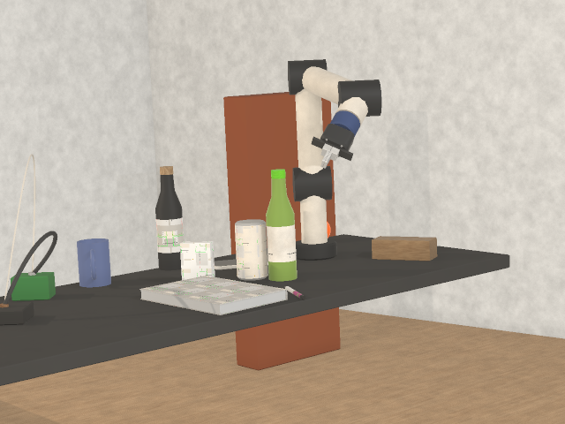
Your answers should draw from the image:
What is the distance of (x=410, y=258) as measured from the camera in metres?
2.781

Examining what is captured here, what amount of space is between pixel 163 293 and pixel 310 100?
2.099 feet

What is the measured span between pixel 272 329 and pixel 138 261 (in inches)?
69.83

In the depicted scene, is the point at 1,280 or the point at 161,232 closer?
the point at 161,232

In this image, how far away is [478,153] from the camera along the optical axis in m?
5.147

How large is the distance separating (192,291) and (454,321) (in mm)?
3064

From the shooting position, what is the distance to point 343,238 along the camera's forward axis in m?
3.146

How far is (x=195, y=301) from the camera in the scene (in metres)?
2.356

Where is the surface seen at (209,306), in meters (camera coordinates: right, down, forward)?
(-0.136, 0.177, 2.326)

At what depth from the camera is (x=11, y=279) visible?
8.260 feet

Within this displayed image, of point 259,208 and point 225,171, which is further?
point 225,171

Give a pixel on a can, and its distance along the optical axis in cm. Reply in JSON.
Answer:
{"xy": [251, 249], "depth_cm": 261.9}

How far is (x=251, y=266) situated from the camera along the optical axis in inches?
103.31

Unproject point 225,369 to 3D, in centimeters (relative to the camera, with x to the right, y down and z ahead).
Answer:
(-21.7, 60.2, 475.6)

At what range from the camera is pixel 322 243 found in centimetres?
285.8

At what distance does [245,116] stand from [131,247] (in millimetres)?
1926

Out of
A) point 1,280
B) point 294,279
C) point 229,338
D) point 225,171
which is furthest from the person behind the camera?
point 225,171

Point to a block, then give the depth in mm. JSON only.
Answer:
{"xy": [404, 248], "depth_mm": 2784}

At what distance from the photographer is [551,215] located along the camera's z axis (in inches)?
195.48
